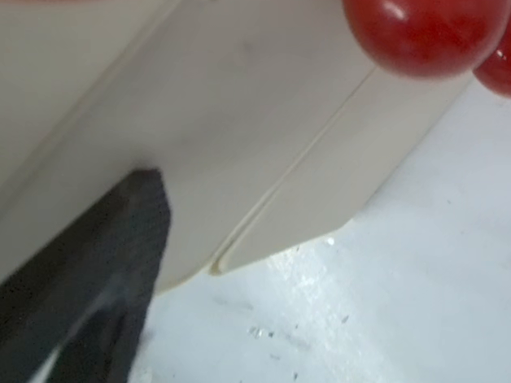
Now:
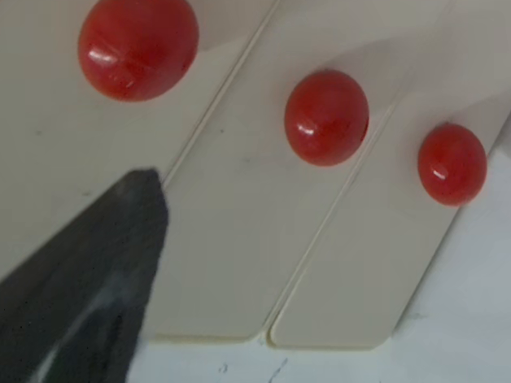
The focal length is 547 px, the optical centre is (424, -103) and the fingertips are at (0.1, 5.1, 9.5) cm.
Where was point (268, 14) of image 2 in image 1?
out of view
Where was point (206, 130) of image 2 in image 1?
out of view
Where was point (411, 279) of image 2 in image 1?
[396, 155]
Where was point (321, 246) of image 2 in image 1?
[316, 143]
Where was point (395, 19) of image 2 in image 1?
out of view
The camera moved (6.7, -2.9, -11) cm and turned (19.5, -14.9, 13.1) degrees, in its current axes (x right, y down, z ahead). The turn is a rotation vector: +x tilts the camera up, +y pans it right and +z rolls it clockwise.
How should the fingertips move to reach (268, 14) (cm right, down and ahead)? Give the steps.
In image 1: out of view, so can't triangulate
Depth by eye ≈ 18.9 cm
Right of the camera ≈ -5.4 cm
Down from the camera ≈ 3.8 cm
From the fingertips = (right, down, depth) − fingertips = (-5.4, 3.8, 18.9) − (0.1, 5.1, 9.5) = (-5.5, -1.3, 9.4) cm
If I closed now, would that point be between the fingertips? no
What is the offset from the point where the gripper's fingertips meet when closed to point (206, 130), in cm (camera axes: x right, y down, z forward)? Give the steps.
In image 1: out of view, so can't triangulate
Depth by eye ≈ 18.7 cm
Right of the camera ≈ -7.5 cm
Down from the camera ≈ 7.5 cm
From the fingertips = (right, down, depth) − fingertips = (-7.5, 7.5, 18.7) − (0.1, 5.1, 9.5) = (-7.6, 2.4, 9.2) cm
If I closed now, would that point be between the fingertips? no
